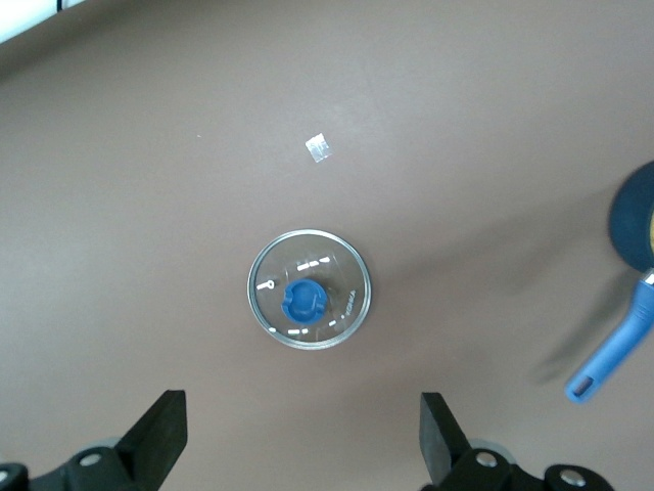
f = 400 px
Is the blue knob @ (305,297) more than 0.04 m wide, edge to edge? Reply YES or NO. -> YES
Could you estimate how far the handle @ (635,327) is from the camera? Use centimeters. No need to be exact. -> I'd estimate 44 cm.
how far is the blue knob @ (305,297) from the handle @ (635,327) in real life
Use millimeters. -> Looks like 383 mm.
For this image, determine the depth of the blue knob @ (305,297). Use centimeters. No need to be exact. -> I'd say 51 cm.
